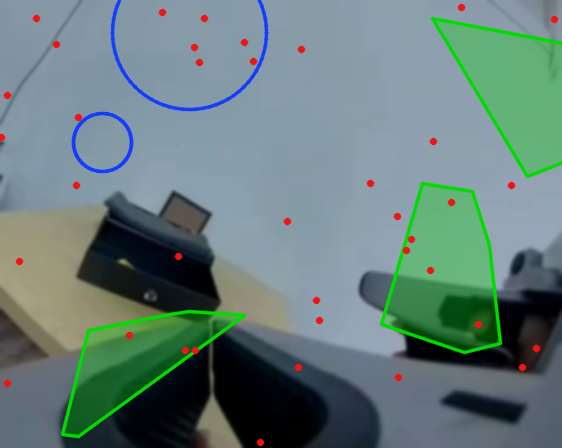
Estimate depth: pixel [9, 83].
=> 19.2 in
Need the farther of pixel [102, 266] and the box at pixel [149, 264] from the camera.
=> the box at pixel [149, 264]
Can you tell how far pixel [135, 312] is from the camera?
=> 13.4 in
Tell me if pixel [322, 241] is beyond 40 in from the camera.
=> no
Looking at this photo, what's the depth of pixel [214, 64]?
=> 28.5 in
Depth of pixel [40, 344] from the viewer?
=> 8.1 in
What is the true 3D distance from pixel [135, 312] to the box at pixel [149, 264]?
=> 5.8 in
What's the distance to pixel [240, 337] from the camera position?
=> 3.8 in
